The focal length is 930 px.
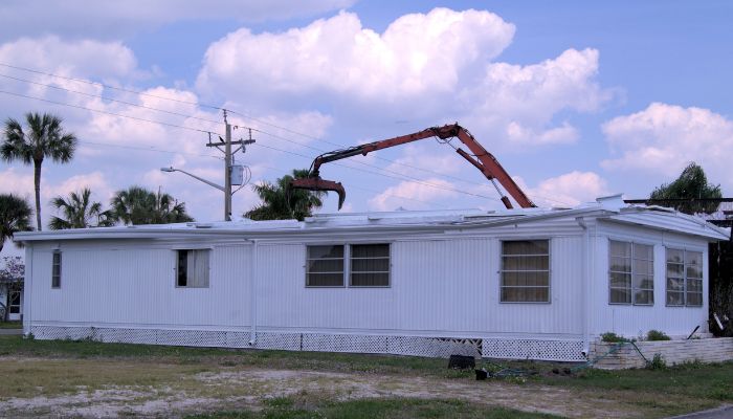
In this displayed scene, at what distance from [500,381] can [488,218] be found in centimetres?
481

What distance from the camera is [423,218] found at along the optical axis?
21.0 metres

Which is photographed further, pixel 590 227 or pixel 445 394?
pixel 590 227

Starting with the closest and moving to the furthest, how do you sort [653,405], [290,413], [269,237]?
[290,413]
[653,405]
[269,237]

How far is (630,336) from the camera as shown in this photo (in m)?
20.1

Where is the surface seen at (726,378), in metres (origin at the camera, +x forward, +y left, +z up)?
(17.56, -6.77, -3.18)

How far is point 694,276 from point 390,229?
8.20 metres

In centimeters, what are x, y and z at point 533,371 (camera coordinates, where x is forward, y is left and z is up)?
(1745, -313, -303)

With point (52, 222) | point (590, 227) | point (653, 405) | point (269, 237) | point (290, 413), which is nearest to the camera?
point (290, 413)

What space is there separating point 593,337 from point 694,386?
289cm

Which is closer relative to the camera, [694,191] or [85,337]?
[85,337]

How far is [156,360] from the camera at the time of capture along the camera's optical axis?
19438 millimetres

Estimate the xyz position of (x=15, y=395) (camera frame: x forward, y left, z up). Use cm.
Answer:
(1274, 480, -254)

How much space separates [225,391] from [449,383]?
13.0 ft

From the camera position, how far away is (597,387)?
15906mm

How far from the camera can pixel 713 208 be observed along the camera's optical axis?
2995 centimetres

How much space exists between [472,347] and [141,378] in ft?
25.7

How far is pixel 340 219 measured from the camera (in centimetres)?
2233

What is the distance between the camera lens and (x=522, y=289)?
1980 centimetres

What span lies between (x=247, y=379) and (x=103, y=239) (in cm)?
1102

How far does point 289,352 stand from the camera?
70.9ft

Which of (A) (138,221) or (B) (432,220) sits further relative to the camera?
(A) (138,221)

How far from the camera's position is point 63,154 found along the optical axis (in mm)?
41531
